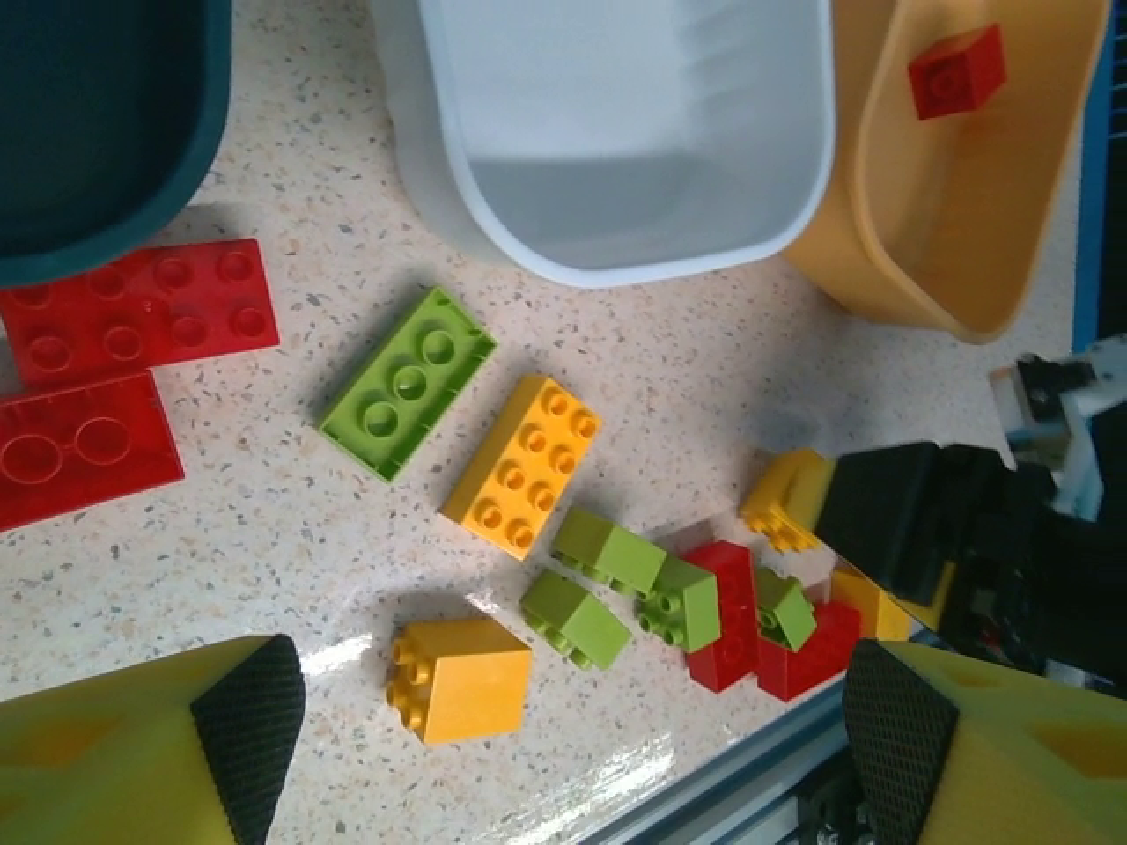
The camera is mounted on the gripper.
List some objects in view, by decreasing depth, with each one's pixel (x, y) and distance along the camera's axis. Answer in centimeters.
orange plastic bin: [941, 224]; 39.9 cm
red toy brick: [960, 73]; 36.1 cm
red toy brick: [782, 673]; 34.8 cm
green toy brick: [786, 618]; 33.1 cm
red toy brick: [733, 657]; 32.7 cm
green toy brick: [682, 608]; 29.4 cm
white plastic bin: [580, 143]; 27.2 cm
green toy brick: [590, 544]; 27.1 cm
green toy brick: [573, 620]; 26.0 cm
yellow toy brick: [523, 465]; 25.4 cm
green toy brick: [402, 391]; 23.9 cm
yellow toy brick: [455, 680]; 23.5 cm
dark teal plastic bin: [113, 111]; 18.7 cm
red toy brick: [150, 307]; 18.4 cm
red toy brick: [62, 451]; 17.6 cm

